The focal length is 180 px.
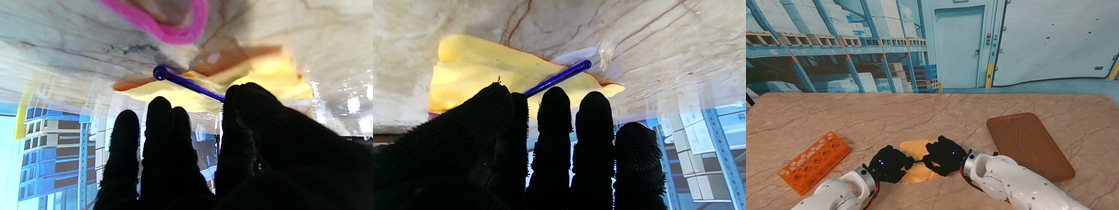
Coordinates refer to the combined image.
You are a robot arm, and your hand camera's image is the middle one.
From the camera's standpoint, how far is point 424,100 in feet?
0.546

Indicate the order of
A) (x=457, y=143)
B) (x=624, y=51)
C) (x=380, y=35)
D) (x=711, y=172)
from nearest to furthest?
(x=457, y=143) < (x=380, y=35) < (x=624, y=51) < (x=711, y=172)

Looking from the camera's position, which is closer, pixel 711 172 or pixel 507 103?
pixel 507 103

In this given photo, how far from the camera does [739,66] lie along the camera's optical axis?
166 mm

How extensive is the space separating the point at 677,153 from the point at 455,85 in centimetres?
43.0

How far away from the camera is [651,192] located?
0.097 m

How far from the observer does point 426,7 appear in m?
0.069

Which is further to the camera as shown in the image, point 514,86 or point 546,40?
point 514,86

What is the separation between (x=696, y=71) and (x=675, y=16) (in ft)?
0.323

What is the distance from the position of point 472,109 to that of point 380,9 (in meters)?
0.053

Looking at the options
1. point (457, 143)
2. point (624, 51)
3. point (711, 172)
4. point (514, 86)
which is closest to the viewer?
point (457, 143)

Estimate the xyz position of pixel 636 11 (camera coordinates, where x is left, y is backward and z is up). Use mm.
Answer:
(-35, -88, 43)

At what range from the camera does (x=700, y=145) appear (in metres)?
0.370

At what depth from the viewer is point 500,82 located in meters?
0.143

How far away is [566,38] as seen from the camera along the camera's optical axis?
0.332 feet

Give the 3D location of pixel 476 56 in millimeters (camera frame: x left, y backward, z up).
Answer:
(49, -106, 28)

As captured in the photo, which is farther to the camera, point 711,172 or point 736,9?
point 711,172

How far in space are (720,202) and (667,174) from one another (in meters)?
0.088

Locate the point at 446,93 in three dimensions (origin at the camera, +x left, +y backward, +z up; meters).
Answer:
(0.098, -0.152, 0.010)

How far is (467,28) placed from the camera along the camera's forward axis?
0.273ft

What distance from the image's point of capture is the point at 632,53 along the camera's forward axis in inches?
4.91

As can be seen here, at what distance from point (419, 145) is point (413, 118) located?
22.7 cm

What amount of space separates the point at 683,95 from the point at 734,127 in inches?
7.66
